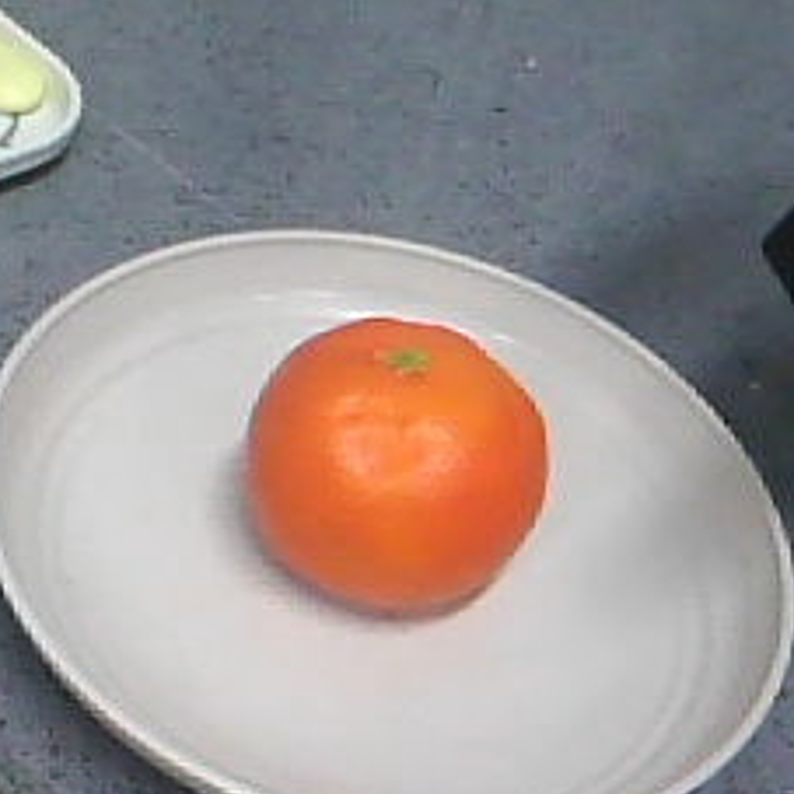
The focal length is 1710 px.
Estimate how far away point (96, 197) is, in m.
0.51
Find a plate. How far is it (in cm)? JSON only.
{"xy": [550, 711], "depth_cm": 41.2}
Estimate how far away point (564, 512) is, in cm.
46.0
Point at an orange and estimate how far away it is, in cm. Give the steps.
Position in the image: (397, 449)
Endpoints: (271, 382), (516, 545)
Apparent span = √((516 - 271)² + (545 - 382)²) = 294 px
Real span ≈ 6.9 cm
Distance = focal length × real span / apparent span = 1710 × 6.9 / 294 = 40.1 cm
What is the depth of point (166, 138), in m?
0.53
